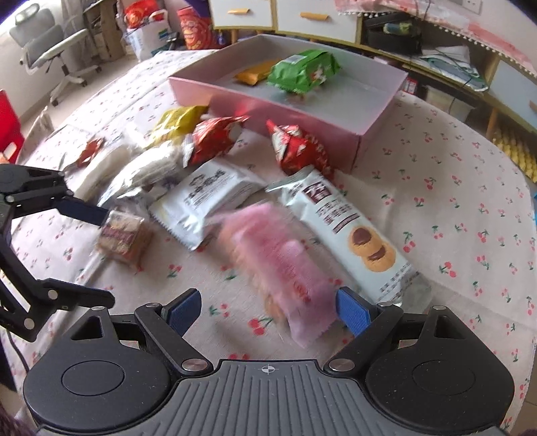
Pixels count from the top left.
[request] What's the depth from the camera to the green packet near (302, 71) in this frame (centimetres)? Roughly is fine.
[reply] 24
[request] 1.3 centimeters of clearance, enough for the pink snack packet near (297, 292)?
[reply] No.
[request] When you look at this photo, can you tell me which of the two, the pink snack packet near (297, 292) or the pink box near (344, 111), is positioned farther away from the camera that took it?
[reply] pink box
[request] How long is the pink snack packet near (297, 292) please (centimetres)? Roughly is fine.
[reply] 9
